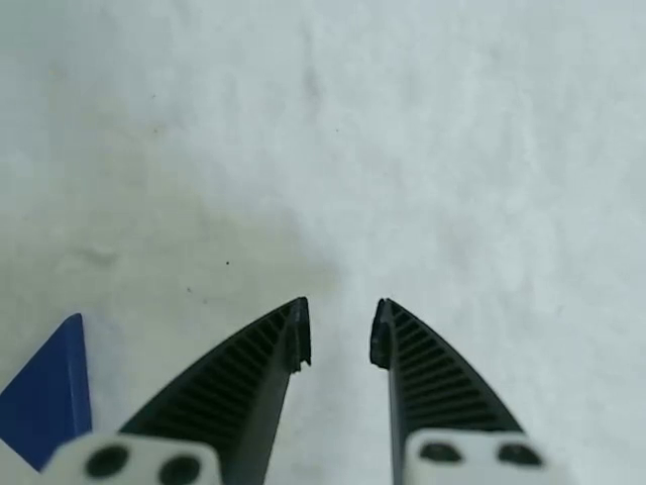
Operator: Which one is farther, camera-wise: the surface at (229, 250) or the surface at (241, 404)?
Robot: The surface at (229, 250).
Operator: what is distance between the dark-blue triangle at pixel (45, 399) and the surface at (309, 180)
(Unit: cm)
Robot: Roughly 10.8cm.
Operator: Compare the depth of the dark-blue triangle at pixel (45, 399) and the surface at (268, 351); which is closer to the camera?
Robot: The surface at (268, 351).
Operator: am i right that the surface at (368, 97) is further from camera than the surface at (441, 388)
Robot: Yes.
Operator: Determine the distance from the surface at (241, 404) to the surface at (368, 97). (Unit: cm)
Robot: Roughly 9.4cm.
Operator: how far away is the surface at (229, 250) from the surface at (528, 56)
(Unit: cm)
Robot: Roughly 10.7cm.
